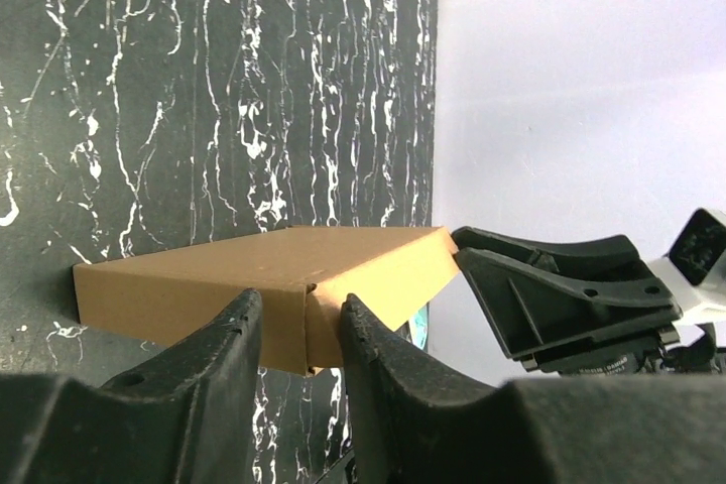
Prompt: right shift needed to reach the cardboard near [150, 296]?
Response: No

Prompt: How much approach distance remains between the fingertips and the cardboard near [150, 296]?
Response: Approximately 0.7 inches

